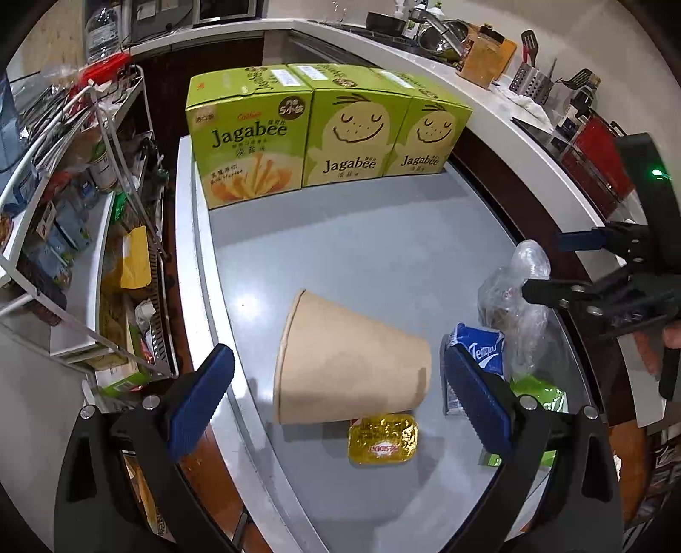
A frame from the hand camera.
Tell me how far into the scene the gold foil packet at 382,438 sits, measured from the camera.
The gold foil packet at 382,438 sits about 14.7 centimetres away.
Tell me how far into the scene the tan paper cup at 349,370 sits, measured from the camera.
The tan paper cup at 349,370 sits about 13.5 centimetres away.
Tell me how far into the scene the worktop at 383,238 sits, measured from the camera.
The worktop at 383,238 sits about 25.3 centimetres away.
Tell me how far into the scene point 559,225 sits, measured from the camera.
Point 559,225 sits about 20.8 centimetres away.
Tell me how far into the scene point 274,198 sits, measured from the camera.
Point 274,198 sits about 25.6 centimetres away.
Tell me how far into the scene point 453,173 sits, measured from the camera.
Point 453,173 sits about 34.5 centimetres away.
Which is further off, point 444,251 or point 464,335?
Point 444,251 is further.
